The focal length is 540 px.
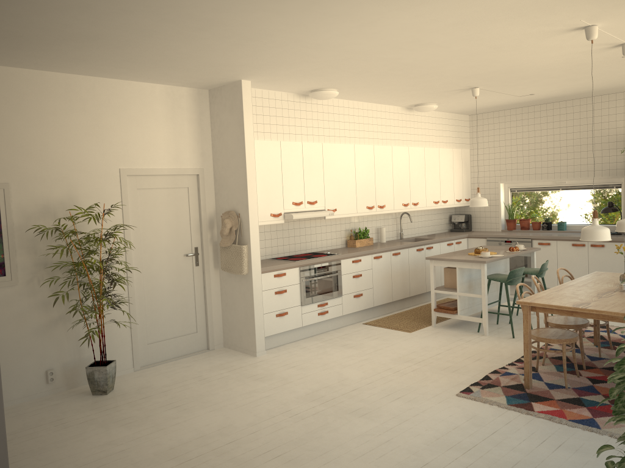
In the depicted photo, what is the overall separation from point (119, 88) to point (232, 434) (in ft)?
11.3

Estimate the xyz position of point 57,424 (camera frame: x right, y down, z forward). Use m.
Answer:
(-1.98, 1.51, 4.21)

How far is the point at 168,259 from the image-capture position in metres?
5.72

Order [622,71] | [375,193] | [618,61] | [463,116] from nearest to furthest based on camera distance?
1. [618,61]
2. [622,71]
3. [375,193]
4. [463,116]

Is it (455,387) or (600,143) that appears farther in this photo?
(600,143)

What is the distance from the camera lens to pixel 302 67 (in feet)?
16.8

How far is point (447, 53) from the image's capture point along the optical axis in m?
4.87

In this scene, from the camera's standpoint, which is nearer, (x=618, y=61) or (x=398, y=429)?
(x=398, y=429)

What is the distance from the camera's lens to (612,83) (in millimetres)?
6748

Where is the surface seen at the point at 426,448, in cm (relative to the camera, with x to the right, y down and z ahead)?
(75, 143, 355)

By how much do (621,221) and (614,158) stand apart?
10.6ft

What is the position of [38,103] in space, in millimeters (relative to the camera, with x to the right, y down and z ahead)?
(-2420, -1120, 4775)

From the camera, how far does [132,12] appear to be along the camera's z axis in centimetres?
343

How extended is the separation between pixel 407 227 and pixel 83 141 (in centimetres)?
512

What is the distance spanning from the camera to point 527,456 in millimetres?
3373

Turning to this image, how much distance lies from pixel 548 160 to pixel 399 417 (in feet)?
18.7

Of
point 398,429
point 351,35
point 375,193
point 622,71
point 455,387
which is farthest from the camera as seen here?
point 375,193

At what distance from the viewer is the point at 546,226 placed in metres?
8.38

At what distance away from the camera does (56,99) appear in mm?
4877

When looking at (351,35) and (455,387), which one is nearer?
(351,35)

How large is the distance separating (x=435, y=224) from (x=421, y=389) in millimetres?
4870

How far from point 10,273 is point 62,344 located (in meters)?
0.80

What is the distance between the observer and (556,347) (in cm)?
549
